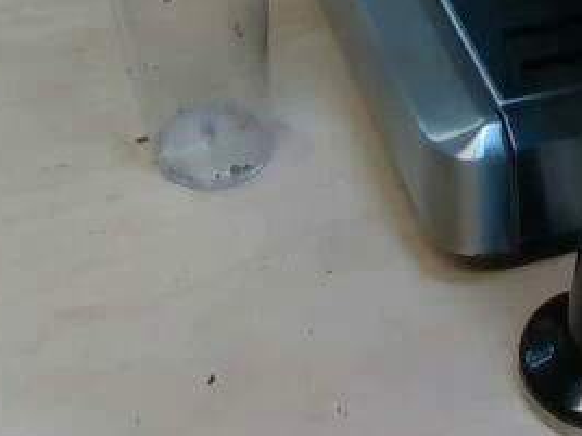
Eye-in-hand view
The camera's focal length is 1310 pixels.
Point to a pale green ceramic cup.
Pale green ceramic cup not found.
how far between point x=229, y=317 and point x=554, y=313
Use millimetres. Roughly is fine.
99mm.
